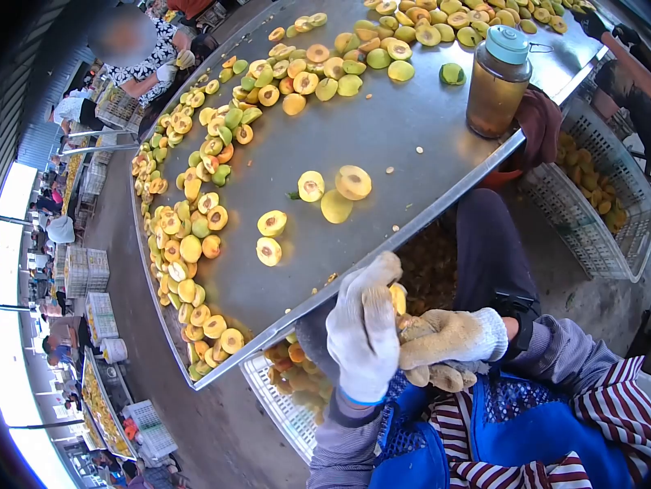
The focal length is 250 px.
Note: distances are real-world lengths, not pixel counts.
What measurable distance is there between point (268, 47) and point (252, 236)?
2.363 ft

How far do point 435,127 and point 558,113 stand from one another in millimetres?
284

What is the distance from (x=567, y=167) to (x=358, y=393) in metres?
0.982

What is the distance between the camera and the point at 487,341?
0.621 ft

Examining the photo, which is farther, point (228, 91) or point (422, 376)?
point (228, 91)

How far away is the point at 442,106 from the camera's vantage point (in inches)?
17.38

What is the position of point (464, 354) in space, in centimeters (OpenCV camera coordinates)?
(12.6, 10.3, 18.8)

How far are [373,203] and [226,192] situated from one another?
42.9cm

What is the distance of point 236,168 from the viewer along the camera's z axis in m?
0.657

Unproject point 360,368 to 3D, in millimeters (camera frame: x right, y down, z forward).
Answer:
(30, 111, 204)

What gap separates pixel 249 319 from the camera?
583mm

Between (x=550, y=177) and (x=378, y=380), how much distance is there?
28.93 inches

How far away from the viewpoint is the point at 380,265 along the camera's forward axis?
22.2 centimetres

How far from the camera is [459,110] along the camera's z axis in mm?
424

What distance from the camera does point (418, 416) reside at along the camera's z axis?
24.8 centimetres

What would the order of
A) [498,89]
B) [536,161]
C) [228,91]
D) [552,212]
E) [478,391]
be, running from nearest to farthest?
1. [478,391]
2. [498,89]
3. [536,161]
4. [552,212]
5. [228,91]

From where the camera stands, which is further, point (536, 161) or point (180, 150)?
point (180, 150)

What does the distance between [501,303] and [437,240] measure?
53.6cm

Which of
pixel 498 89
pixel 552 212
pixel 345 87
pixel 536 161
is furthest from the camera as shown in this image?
pixel 552 212

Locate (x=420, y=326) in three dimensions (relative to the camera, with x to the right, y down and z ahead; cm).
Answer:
(8.9, 7.8, 21.4)

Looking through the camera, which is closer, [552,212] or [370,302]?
[370,302]

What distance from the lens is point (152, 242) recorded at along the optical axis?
693 mm

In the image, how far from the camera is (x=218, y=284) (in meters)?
0.652
